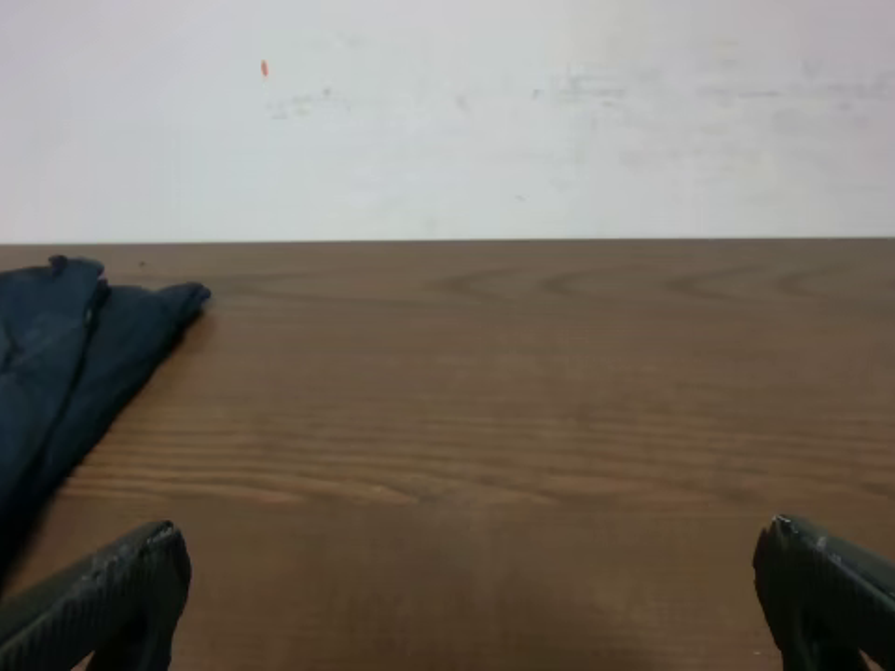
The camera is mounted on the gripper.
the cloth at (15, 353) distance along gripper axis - 26.1 cm
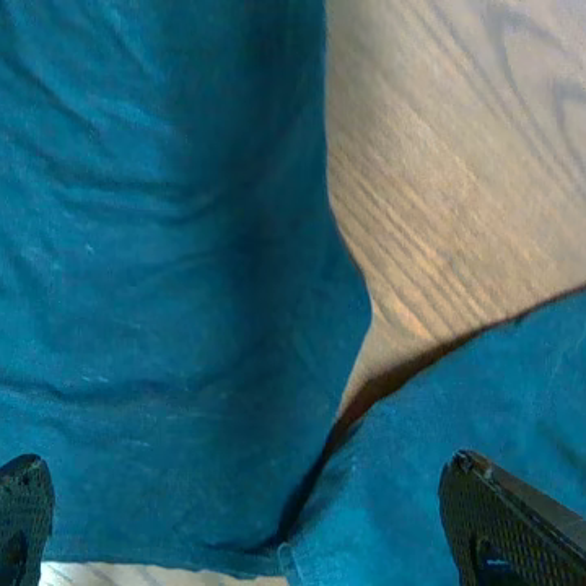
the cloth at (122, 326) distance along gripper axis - 23.1 cm
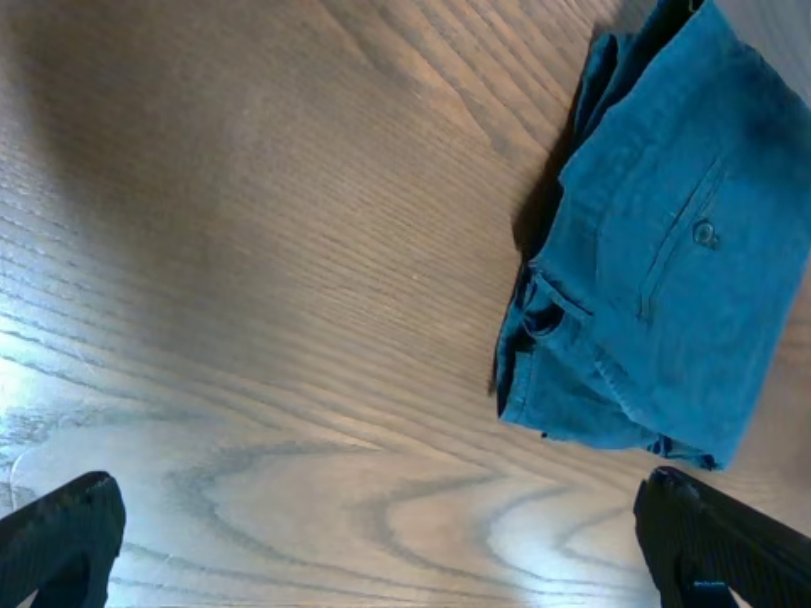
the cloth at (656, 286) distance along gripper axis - 26.3 cm
